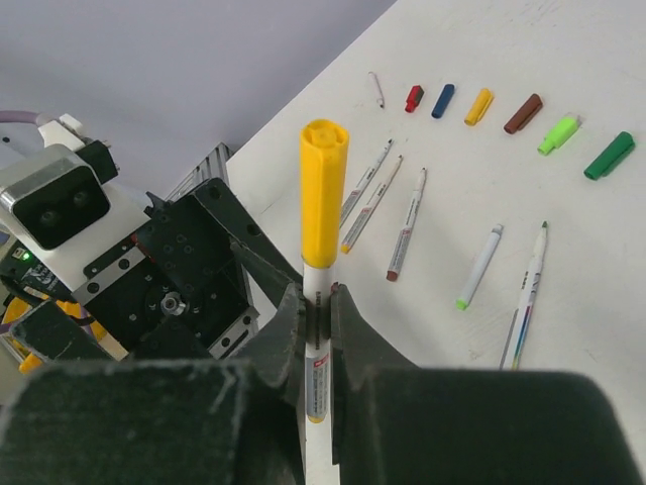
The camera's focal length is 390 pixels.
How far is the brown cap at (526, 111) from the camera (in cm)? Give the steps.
Physical size ≈ 4.2 cm
Opposite edges: (508, 132), (539, 98)
Size in the image = √((539 - 508)² + (132 - 98)²) = 46 px
Distance = focal length × physical size / size in the image = 390 × 4.2 / 46 = 35.6 cm
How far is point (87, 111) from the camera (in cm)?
69.1
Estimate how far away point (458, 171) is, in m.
0.400
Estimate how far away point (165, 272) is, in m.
0.228
